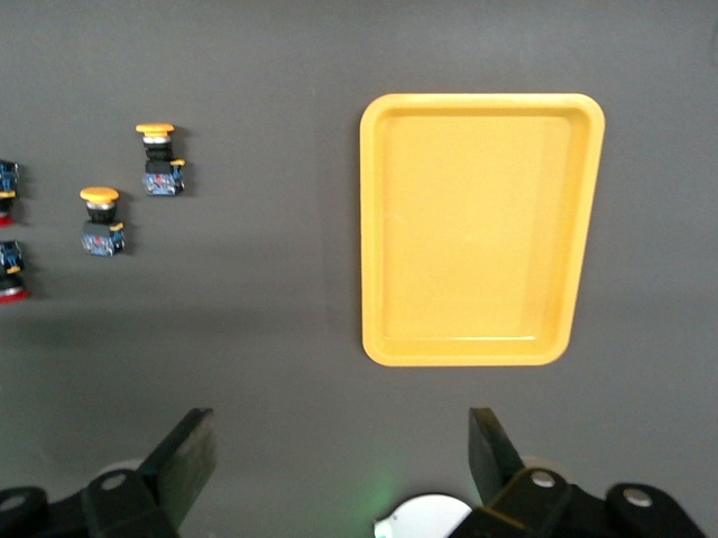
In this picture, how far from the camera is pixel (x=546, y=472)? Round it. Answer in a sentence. Pixel (x=546, y=472) has a depth from the camera of 4 inches.
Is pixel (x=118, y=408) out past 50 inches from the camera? no
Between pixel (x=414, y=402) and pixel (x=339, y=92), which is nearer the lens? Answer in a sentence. Between pixel (x=414, y=402) and pixel (x=339, y=92), the nearer to the camera turns out to be pixel (x=339, y=92).
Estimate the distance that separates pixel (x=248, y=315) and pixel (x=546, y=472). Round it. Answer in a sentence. The actual distance between pixel (x=248, y=315) and pixel (x=546, y=472) is close to 20 inches.
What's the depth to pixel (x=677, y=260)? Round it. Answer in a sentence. Measured from the camera, pixel (x=677, y=260) is 22 inches away.
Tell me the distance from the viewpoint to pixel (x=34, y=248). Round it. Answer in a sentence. The depth of pixel (x=34, y=248) is 22 inches.
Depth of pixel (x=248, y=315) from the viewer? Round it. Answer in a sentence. Looking through the camera, pixel (x=248, y=315) is about 23 inches away.
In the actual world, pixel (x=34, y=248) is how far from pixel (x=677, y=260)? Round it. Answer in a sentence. As the crow flies, pixel (x=34, y=248) to pixel (x=677, y=260) is 33 inches.
